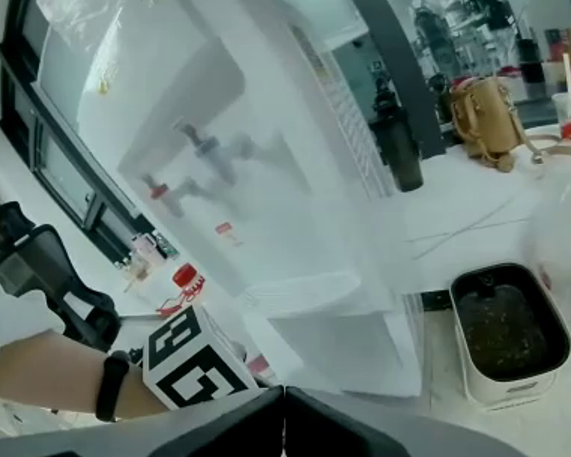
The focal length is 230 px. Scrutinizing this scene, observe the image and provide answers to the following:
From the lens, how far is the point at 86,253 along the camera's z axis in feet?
5.986

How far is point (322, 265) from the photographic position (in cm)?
29.9

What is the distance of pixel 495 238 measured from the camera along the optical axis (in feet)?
1.335

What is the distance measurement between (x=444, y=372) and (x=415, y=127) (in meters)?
0.664

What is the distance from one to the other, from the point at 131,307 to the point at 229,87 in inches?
83.66

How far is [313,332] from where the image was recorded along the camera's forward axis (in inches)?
18.80

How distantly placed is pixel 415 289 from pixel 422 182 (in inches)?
10.52

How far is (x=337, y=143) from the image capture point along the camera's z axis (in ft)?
0.720

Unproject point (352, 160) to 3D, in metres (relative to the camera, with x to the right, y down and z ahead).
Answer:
(0.074, -0.079, 0.254)

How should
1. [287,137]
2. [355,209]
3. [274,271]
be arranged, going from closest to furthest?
[287,137]
[355,209]
[274,271]

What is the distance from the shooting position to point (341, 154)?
0.224 metres

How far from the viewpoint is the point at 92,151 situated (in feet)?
0.926

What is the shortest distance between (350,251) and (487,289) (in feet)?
1.424

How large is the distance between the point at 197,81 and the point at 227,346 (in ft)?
0.746

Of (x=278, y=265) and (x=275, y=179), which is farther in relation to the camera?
(x=278, y=265)

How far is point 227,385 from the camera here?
138mm

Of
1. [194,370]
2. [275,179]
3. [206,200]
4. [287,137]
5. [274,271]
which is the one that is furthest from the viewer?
[274,271]

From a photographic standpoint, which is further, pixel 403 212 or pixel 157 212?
pixel 403 212

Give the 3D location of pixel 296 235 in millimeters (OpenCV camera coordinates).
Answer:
(14, 8, 286)

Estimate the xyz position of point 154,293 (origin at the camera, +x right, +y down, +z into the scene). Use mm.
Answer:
(-872, 400, 1328)

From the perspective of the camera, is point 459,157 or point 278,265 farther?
point 459,157

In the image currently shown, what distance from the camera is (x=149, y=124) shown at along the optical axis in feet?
0.734

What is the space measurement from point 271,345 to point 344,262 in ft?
1.071
